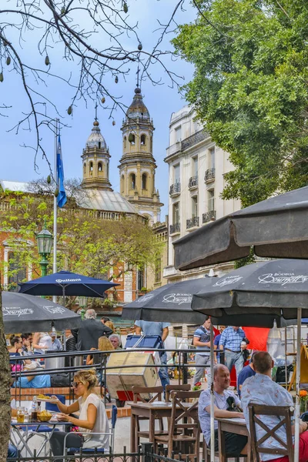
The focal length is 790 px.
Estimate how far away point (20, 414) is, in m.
8.578
